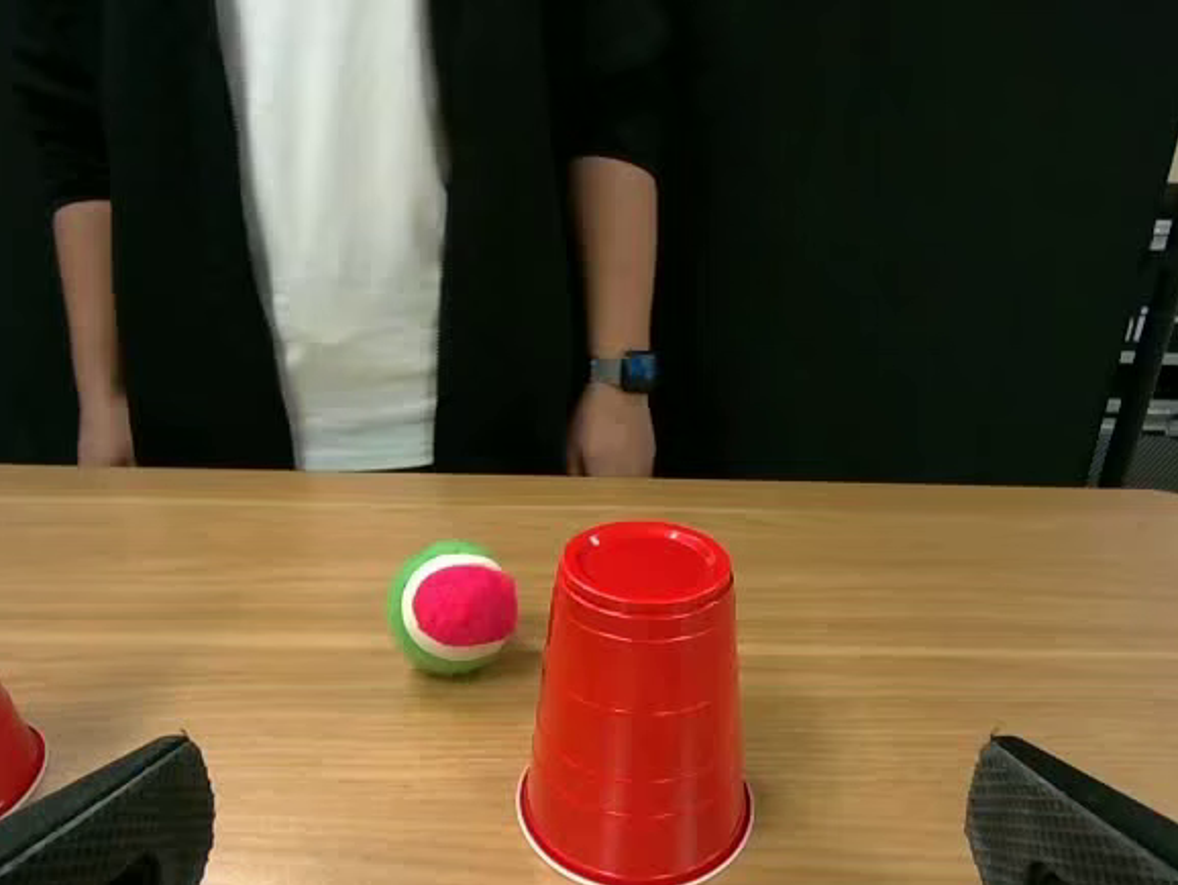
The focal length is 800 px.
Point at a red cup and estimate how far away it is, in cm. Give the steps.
Location: (632, 794)
Opposite edges: (539, 707), (738, 707)
Size in the image = 738 - 539 = 199 px
Real size ≈ 7.4 cm
Distance from the camera = focal length · real size / size in the image = 800 · 7.4 / 199 = 29.7 cm
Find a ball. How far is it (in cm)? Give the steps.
Location: (451, 610)
Opposite edges: (403, 654), (499, 565)
Size in the image = √((499 - 403)² + (654 - 565)²) = 131 px
Real size ≈ 6.3 cm
Distance from the camera = focal length · real size / size in the image = 800 · 6.3 / 131 = 38.5 cm
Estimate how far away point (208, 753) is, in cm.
35.0
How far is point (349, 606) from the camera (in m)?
0.46
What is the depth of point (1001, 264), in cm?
84.1
